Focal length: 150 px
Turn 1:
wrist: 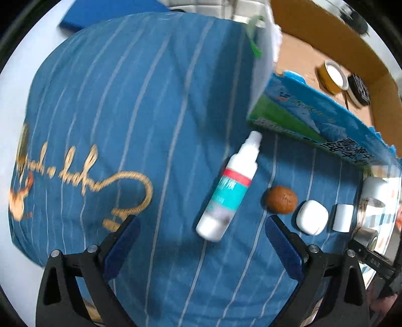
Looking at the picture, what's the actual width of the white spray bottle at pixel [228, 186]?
3.1 centimetres

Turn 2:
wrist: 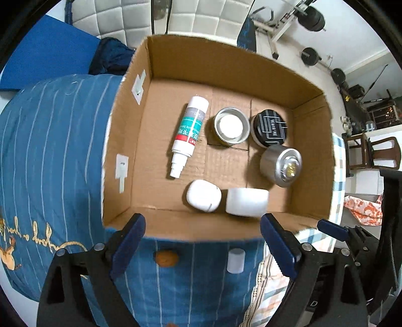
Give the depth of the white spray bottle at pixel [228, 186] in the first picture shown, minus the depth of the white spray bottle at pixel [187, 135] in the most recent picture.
-6.9 centimetres

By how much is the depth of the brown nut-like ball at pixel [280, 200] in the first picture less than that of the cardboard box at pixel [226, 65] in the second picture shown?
4.8 centimetres

